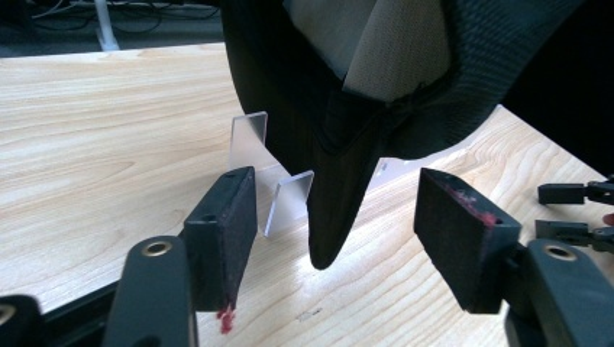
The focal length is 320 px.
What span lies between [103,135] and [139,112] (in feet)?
0.139

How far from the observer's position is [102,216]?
22.3 centimetres

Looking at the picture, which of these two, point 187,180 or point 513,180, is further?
point 513,180

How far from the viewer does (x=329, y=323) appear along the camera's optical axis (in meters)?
0.213

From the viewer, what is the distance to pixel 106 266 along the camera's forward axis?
7.93 inches

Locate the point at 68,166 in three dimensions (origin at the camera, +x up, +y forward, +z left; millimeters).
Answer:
(5, 243, 186)

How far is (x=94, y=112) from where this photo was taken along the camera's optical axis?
0.287 metres

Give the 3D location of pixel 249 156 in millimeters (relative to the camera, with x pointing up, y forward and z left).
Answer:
(14, 262, 48)

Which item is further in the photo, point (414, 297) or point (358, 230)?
point (358, 230)

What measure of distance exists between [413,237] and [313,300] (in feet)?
0.368

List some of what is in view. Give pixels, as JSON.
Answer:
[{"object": "bag", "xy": [341, 145]}]

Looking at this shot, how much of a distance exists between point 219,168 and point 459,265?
23.2 cm

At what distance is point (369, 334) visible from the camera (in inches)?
8.44

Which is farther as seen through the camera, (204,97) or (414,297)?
(204,97)

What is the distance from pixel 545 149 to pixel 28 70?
63.1 centimetres

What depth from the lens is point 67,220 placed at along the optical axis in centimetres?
21.5

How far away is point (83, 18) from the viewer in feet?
4.934

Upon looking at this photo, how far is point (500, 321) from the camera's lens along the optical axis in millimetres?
245
